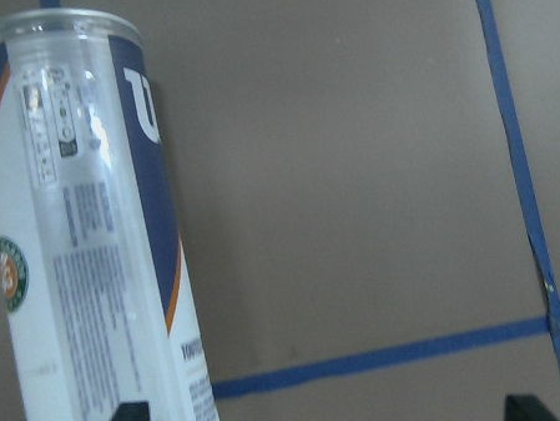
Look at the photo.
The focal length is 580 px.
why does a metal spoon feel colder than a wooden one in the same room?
Metal conducts heat away from your hand faster than wood does.
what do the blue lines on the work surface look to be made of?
Adhesive tape
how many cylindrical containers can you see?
There is one cylindrical container in view.
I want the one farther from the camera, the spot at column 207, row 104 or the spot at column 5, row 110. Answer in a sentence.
The spot at column 207, row 104 is the farther one.
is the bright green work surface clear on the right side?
The work surface isn't bright green, it's a dull greyish brown.
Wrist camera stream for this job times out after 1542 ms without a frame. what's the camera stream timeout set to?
1542 ms
